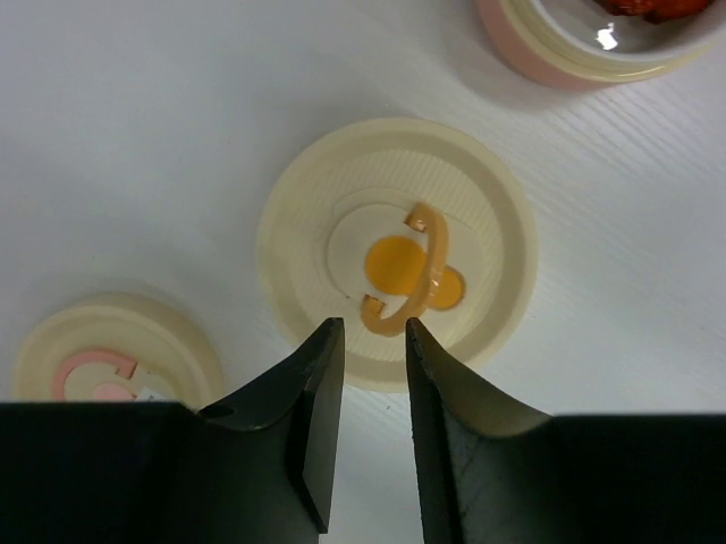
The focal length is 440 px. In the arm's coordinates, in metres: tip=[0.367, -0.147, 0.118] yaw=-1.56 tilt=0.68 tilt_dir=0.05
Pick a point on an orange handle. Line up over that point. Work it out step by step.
Orange handle: at (437, 257)
Going straight down, the gripper lands at: (375, 302)
Offset right in the picture ≈ 0.025 m
Offset up in the picture ≈ 0.020 m
Picture right, in the arm's axes = (cos(yaw), sin(yaw)) = (cos(-1.56), sin(-1.56)) = (0.011, -1.000)
Picture up, in the arm's axes = (-sin(yaw), cos(yaw)) = (1.000, 0.011)
Move = offset right × picture right + offset up × picture up = 0.025 × (0.011, -1.000) + 0.020 × (1.000, 0.011) = (0.020, -0.025) m
Goal = tip + move = (0.367, -0.147) + (0.020, -0.025) = (0.387, -0.172) m
Length of the move = √(0.020² + (-0.025)²) = 0.032 m
Lined up already (within 0.02 m)? 0.032 ≥ 0.02, so no
